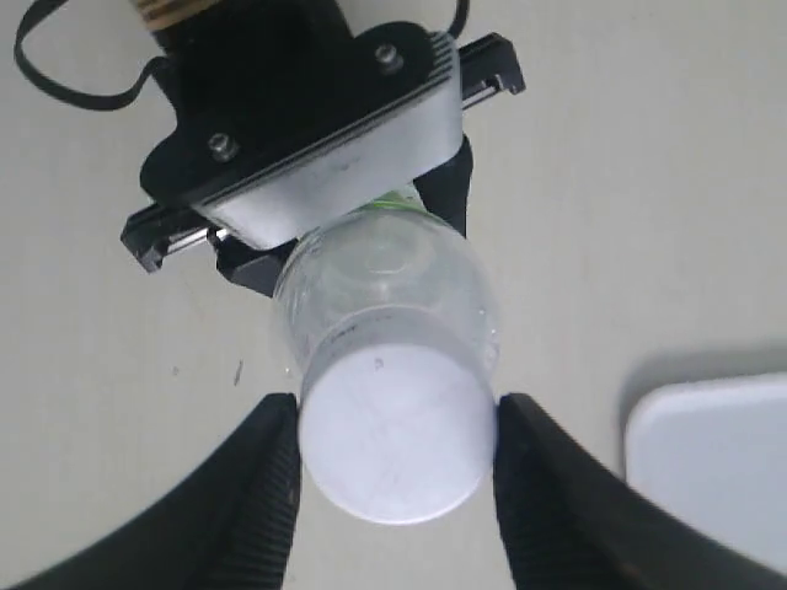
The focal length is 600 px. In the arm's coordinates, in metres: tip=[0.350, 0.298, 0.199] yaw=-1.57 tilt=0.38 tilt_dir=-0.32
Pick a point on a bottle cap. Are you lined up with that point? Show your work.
Bottle cap: at (391, 456)
Where the gripper would land: (336, 334)
Error right in the picture ≈ -0.005 m (measured in the arm's xy plane; from this camera angle, the point appears right of the landing spot)
Error up in the picture ≈ 0.005 m (measured in the arm's xy plane; from this camera angle, the point appears below the landing spot)
Picture right, in the arm's axes = (cos(yaw), sin(yaw)) = (cos(-1.57), sin(-1.57)) = (0.001, -1.000)
Picture up, in the arm's axes = (-sin(yaw), cos(yaw)) = (1.000, 0.001)
Move = error right × picture right + error up × picture up = -0.005 × (0.001, -1.000) + 0.005 × (1.000, 0.001) = (0.005, 0.005) m
New position = tip + move = (0.350, 0.298) + (0.005, 0.005) = (0.355, 0.303) m
Length of the move = √(0.005² + 0.005²) = 0.007 m
Lined up (within 0.02 m)? 0.007 < 0.02, so yes
